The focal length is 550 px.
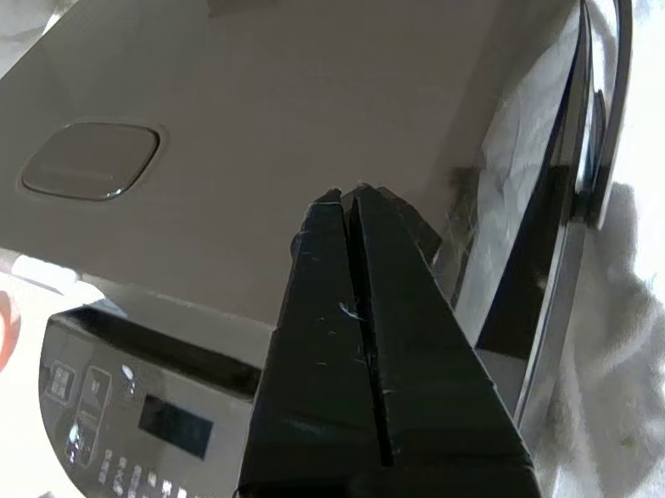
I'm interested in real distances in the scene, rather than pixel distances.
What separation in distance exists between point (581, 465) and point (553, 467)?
0.052 ft

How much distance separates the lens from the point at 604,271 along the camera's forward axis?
0.352 metres

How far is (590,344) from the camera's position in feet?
1.135

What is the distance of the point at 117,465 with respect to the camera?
253mm

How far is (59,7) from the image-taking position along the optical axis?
2.449 ft

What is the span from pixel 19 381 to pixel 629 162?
62.5 cm

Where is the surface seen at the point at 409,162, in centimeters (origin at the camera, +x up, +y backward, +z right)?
(2.5, -15.8, 2.2)

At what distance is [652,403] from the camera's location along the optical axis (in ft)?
1.074

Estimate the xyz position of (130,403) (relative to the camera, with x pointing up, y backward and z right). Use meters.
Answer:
(-0.073, -0.255, -0.097)

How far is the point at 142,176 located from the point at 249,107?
48 millimetres

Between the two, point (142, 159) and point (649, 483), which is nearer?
point (142, 159)

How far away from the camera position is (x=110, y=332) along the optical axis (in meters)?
0.278

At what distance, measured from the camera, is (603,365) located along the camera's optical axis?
1.117ft

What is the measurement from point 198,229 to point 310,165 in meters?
0.042

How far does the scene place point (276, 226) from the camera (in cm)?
16.4

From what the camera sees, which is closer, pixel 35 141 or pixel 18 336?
pixel 35 141

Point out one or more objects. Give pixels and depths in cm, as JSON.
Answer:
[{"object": "lid", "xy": [275, 93], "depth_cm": 19.6}]

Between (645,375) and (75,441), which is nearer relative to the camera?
(75,441)
